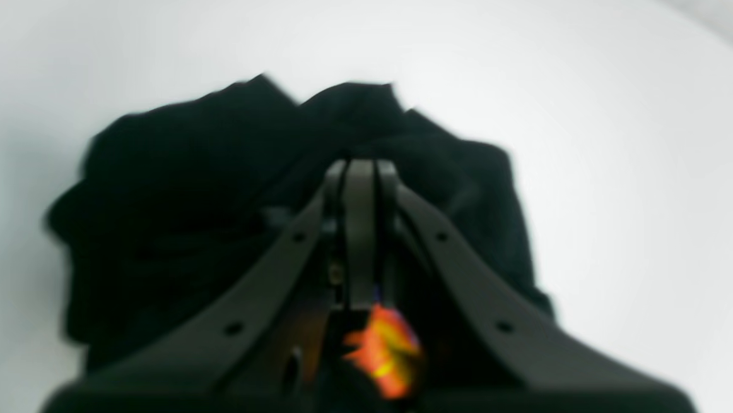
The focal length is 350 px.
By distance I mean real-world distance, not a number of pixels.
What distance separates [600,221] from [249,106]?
12.02 inches

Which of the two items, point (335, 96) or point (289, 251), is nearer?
point (289, 251)

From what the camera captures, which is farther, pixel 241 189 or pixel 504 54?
pixel 504 54

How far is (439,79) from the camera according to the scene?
32.6cm

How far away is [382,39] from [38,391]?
36.1cm

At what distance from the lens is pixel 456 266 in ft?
0.24

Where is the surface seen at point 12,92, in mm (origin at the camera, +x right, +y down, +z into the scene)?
(-262, -84, 255)

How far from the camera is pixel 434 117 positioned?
12.15 inches

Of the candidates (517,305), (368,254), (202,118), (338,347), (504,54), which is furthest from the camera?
(504,54)

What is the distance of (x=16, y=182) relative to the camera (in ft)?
0.77

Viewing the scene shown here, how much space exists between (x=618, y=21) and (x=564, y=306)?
36.4 cm

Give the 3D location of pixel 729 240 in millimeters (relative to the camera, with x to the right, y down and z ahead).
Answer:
(340, 32, 314)

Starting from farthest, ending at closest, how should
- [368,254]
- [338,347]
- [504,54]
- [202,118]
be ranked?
1. [504,54]
2. [202,118]
3. [338,347]
4. [368,254]

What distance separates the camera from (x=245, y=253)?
17.3cm

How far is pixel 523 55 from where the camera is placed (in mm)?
357

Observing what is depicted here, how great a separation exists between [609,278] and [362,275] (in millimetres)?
272

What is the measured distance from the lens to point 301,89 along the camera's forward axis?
0.30 metres

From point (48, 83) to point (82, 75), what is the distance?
0.078 feet

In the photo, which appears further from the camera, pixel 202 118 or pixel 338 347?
pixel 202 118

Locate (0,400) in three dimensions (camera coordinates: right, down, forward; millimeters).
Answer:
(-204, 108, 191)

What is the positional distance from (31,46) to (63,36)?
24mm

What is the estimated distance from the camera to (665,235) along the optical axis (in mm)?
304

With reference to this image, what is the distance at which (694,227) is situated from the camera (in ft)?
1.03
